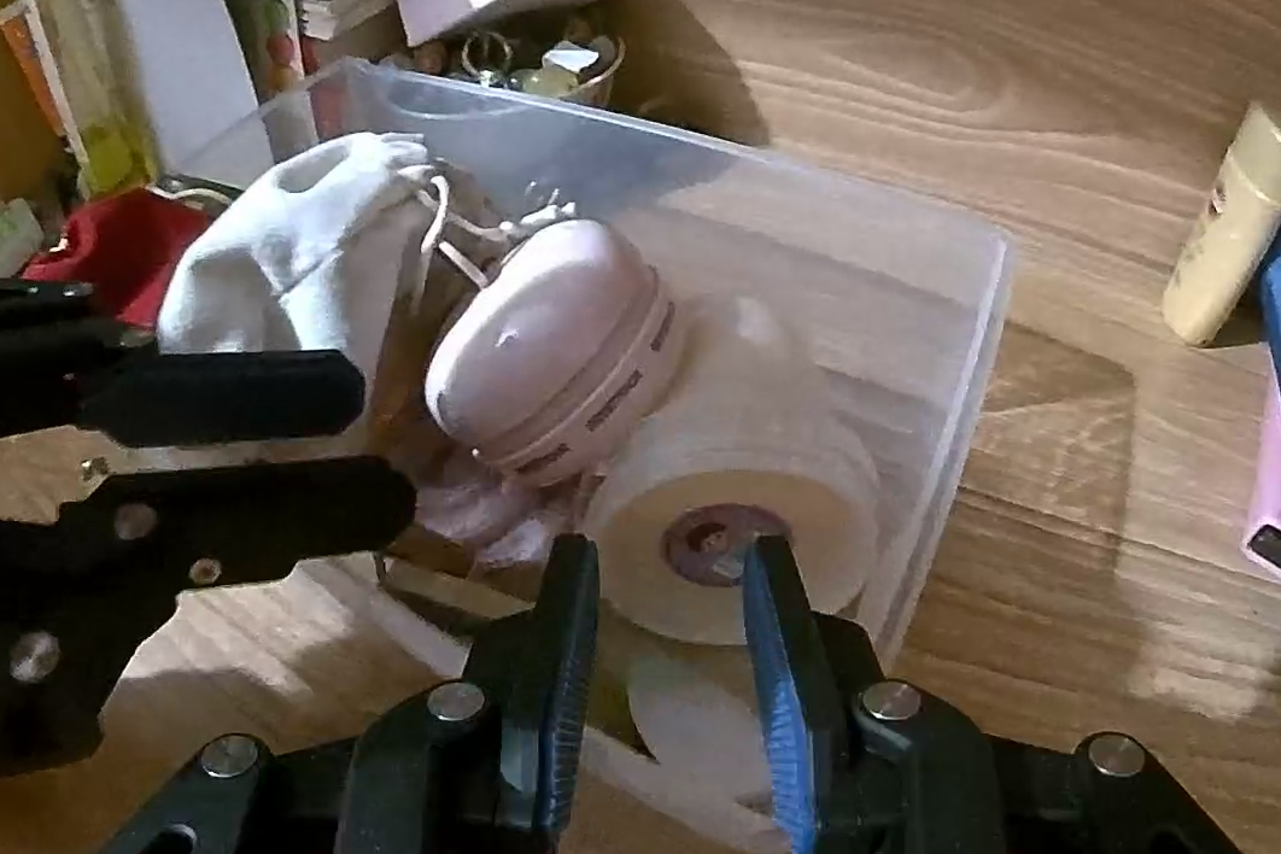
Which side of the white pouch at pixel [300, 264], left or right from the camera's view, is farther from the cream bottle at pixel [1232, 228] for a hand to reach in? Left.
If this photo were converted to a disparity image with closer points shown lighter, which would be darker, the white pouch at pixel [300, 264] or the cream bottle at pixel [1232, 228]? The cream bottle.
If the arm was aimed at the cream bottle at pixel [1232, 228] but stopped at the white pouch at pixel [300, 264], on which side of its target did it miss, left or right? Left.
